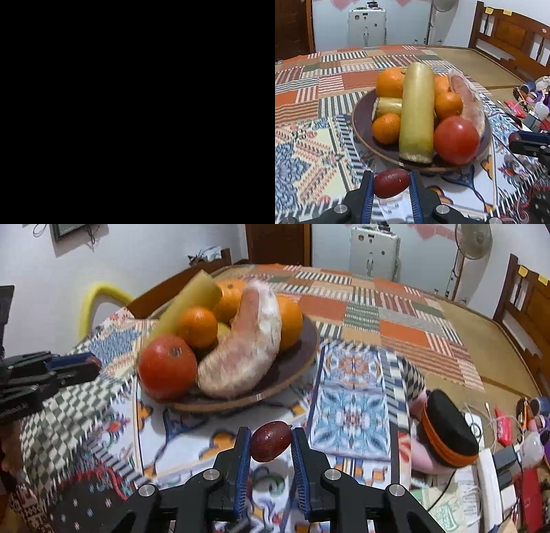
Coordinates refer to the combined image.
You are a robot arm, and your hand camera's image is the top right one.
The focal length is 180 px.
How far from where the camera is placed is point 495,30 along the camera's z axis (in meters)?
1.340

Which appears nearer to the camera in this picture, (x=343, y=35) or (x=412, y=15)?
(x=343, y=35)

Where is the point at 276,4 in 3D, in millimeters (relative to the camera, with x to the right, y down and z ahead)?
(-1757, -1565, 1503)

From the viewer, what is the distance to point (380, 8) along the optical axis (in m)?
1.542

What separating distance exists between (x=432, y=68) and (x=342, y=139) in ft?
2.769

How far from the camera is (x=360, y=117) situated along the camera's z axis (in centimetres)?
22.9

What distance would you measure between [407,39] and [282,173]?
2249 millimetres

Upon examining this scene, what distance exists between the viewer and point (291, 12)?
169.2 cm

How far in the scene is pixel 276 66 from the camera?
872mm

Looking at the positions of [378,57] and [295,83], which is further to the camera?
[378,57]

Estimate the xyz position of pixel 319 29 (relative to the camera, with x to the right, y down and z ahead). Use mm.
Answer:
(-1006, -967, 1617)

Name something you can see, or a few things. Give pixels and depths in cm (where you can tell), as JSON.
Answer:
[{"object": "red tomato", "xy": [457, 140], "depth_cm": 15.8}, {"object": "small dark red date", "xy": [392, 183], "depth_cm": 10.5}, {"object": "long pale yellow-green stalk", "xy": [418, 116], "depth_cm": 17.6}, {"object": "wooden bench", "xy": [535, 44]}, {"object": "dark brown plate", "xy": [364, 107], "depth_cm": 24.9}]

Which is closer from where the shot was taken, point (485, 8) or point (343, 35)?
point (485, 8)

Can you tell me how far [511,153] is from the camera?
23.4 cm

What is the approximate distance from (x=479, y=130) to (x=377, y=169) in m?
0.135

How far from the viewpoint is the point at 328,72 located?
81.0 centimetres

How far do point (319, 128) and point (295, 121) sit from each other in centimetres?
36.7

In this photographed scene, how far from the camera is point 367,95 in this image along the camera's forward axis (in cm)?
26.9
